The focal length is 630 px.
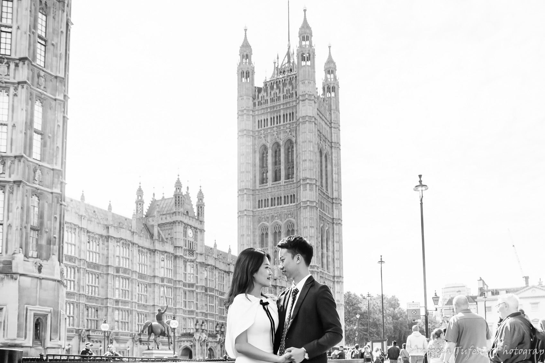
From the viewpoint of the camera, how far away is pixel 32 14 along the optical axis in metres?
20.3

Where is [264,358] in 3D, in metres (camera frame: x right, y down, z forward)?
(-0.06, 1.25, 4.43)

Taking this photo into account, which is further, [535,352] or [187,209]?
[187,209]

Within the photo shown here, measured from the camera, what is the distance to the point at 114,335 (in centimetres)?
4648

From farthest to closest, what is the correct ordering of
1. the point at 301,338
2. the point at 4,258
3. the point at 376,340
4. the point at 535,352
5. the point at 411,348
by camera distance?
the point at 376,340
the point at 4,258
the point at 411,348
the point at 535,352
the point at 301,338

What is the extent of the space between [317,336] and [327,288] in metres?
0.38

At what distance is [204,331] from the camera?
5919 cm

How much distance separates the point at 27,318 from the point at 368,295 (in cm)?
5107

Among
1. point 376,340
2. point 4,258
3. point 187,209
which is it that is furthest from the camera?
point 187,209

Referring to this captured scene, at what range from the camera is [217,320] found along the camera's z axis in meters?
62.9

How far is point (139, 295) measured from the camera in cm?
5133

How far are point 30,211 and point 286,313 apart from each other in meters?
16.7

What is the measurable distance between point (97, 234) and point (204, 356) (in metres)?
19.1

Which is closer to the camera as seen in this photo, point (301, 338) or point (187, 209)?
point (301, 338)

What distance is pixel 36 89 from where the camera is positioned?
66.4 feet

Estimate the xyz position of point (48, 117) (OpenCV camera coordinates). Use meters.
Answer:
(-7.40, -2.11, 20.78)

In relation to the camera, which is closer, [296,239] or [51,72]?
[296,239]

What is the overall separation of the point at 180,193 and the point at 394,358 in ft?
130

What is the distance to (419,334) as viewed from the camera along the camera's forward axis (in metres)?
15.7

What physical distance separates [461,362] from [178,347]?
50.0 m

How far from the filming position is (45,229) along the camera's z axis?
66.0ft

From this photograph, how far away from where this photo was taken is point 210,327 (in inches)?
2402

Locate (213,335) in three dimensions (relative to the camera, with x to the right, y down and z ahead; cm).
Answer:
(-573, 1488, 6060)
